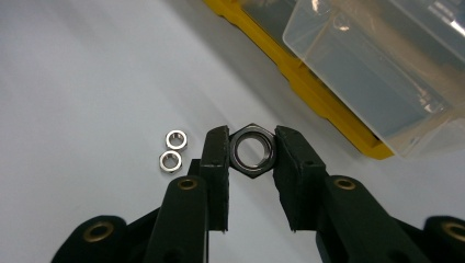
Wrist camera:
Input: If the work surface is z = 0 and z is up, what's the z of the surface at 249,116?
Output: 0.0 cm
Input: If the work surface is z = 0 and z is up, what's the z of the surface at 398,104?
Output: 8.3 cm
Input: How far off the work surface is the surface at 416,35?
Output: 12.8 cm
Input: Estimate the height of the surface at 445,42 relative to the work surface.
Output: 13.5 cm
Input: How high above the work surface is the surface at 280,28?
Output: 4.1 cm
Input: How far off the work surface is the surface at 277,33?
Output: 3.3 cm
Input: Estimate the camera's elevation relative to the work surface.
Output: 23.4 cm
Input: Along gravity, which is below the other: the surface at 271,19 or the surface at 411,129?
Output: The surface at 271,19
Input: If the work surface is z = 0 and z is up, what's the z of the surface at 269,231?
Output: 0.0 cm
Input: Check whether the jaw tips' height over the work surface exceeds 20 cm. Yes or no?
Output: No
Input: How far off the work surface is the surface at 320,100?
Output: 2.3 cm
